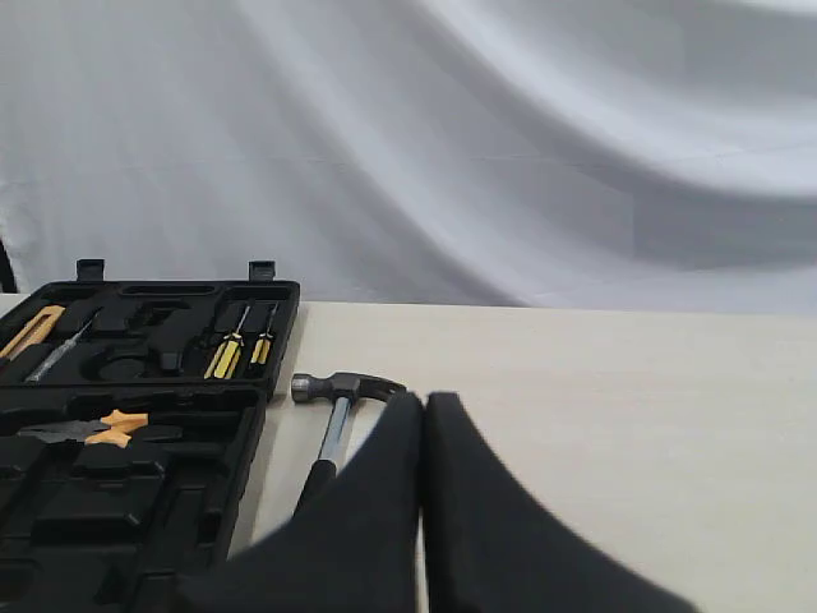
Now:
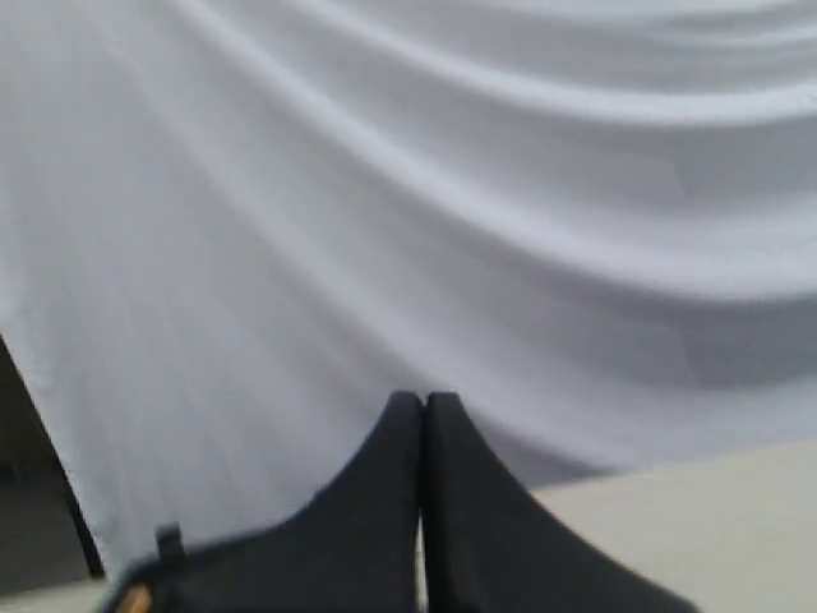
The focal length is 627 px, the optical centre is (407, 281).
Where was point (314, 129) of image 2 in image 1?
out of view
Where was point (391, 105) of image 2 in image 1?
out of view
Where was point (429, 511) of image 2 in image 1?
on the gripper
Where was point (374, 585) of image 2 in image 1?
on the gripper
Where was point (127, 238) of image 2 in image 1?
out of view
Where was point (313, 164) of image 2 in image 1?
out of view
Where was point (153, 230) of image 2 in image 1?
out of view
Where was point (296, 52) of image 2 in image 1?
out of view
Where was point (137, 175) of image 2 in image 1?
out of view
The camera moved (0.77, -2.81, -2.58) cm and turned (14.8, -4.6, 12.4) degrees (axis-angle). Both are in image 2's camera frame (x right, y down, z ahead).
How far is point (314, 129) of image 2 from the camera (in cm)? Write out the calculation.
Same point in image 1: out of view, so can't triangulate
Depth ~ 77.4 cm
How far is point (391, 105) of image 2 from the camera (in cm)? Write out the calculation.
Same point in image 1: out of view, so can't triangulate
Depth ~ 76.6 cm
